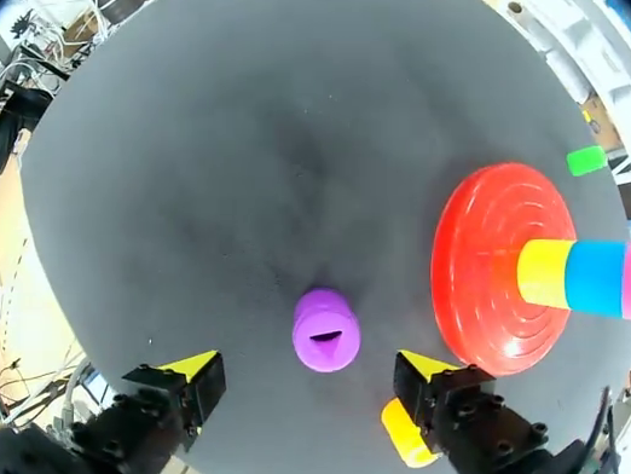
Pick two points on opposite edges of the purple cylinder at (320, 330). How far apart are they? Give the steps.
Physical size ≈ 2.9 cm
Edge pixels: (293, 330), (359, 330)
Apparent size = 359 - 293 = 66 px
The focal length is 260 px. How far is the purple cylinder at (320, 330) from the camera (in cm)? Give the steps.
Depth = focal length × physical size / apparent size = 260 × 2.9 / 66 = 11.4 cm
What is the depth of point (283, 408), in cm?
16.3
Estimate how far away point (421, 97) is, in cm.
15.4
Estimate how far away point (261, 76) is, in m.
0.151
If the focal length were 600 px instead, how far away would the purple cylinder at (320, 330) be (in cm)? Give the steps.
Depth = focal length × physical size / apparent size = 600 × 2.9 / 66 = 26.4 cm
